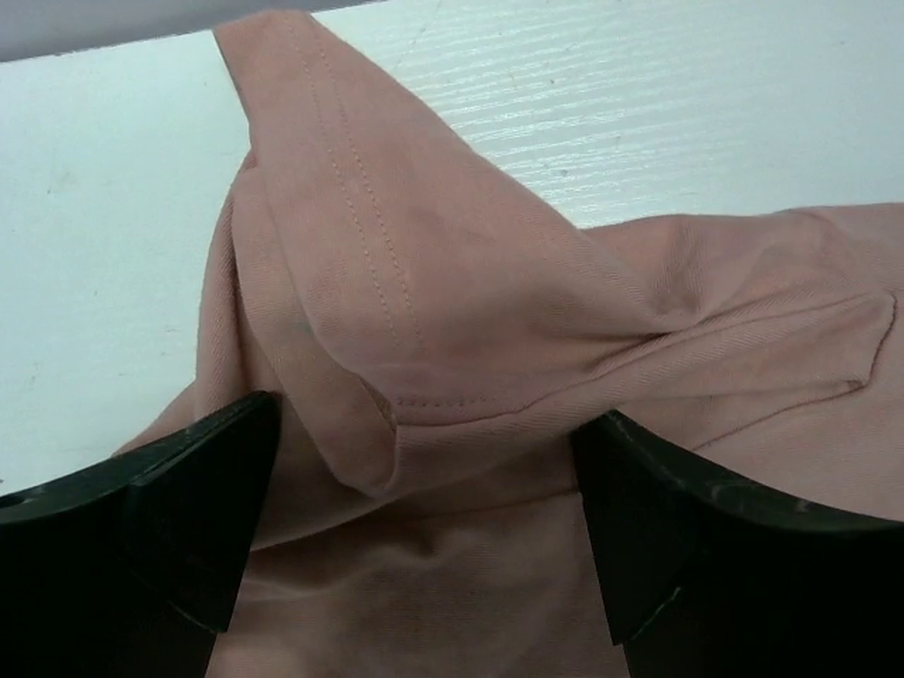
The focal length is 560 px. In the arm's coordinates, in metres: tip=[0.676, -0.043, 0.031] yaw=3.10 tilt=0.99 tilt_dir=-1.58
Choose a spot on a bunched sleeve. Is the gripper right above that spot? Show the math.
Bunched sleeve: pixel (382, 297)
Where the gripper would land: (421, 406)
Offset right in the image ≈ -0.008 m
Offset up in the image ≈ 0.027 m
Image right, in the arm's axes = (cos(yaw), sin(yaw)) = (cos(3.10), sin(3.10)) = (-0.999, 0.042)
Image up, in the arm's axes = (-sin(yaw), cos(yaw)) = (-0.042, -0.999)
Move = offset right × image right + offset up × image up = -0.008 × (-0.999, 0.042) + 0.027 × (-0.042, -0.999) = (0.007, -0.027) m
New position = tip + move = (0.676, -0.043) + (0.007, -0.027) = (0.683, -0.070) m
Length of the move = √(0.007² + (-0.027)²) = 0.028 m
Lined up (within 0.02 m)? 0.028 ≥ 0.02, so no
